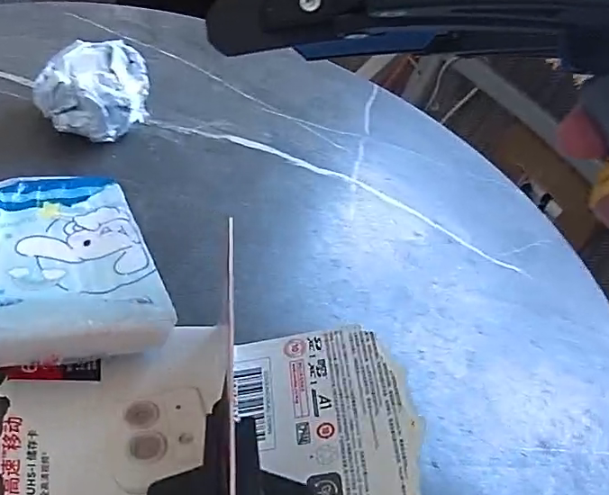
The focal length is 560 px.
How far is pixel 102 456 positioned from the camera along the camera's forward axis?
0.121 meters

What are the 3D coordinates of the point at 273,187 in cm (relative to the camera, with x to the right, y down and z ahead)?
(-1.4, -2.7, 24.7)

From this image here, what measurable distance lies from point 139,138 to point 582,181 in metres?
1.033

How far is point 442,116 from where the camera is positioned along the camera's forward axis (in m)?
1.202

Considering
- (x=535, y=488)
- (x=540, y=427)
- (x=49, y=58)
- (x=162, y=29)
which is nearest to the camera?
(x=535, y=488)

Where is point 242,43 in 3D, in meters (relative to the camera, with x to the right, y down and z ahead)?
(-0.016, -0.058, 0.148)

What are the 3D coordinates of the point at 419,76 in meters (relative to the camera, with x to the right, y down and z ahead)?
(0.267, -0.390, 1.203)

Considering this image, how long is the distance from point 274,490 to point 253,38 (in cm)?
11.5

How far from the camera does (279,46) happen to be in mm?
144

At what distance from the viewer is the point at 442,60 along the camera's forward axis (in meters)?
1.136

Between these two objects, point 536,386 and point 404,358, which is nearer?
point 404,358

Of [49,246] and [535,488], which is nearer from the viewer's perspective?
[49,246]

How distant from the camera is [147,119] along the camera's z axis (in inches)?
9.81

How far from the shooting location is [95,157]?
21.5cm

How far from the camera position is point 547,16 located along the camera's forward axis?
0.101 m

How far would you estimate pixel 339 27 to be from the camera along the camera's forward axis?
132 millimetres

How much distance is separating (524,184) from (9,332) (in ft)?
3.839

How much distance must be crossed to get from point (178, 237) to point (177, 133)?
0.071m

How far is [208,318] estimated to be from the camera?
0.178 metres

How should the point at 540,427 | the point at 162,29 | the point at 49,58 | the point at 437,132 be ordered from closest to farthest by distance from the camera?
the point at 540,427 < the point at 49,58 < the point at 162,29 < the point at 437,132

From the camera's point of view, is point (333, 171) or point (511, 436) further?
point (333, 171)

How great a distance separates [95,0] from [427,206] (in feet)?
4.897

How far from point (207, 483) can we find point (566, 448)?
17.2 cm
